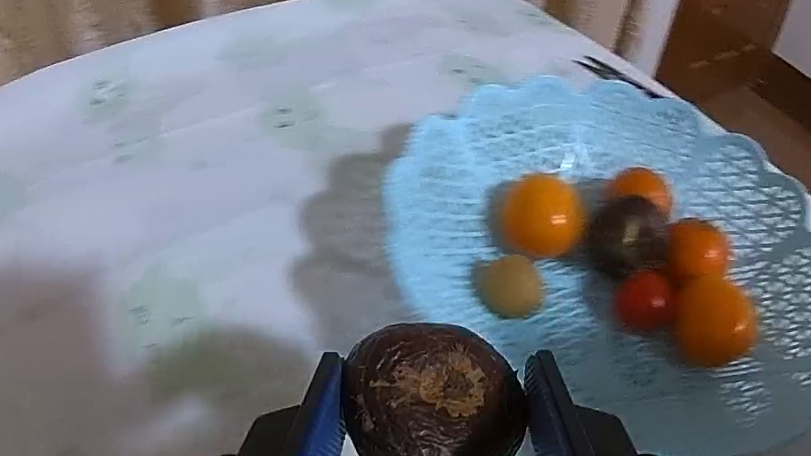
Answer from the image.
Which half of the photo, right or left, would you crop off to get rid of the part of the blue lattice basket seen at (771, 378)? right
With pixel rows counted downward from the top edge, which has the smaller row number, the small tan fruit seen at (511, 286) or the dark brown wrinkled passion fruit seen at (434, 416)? the small tan fruit
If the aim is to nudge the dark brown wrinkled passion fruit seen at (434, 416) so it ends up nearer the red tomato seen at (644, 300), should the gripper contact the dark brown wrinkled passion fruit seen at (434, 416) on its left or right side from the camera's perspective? left
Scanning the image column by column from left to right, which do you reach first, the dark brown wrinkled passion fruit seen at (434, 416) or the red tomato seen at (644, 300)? the dark brown wrinkled passion fruit
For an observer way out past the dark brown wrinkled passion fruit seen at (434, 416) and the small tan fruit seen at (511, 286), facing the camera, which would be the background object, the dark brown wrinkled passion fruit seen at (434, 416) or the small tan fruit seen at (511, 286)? the dark brown wrinkled passion fruit
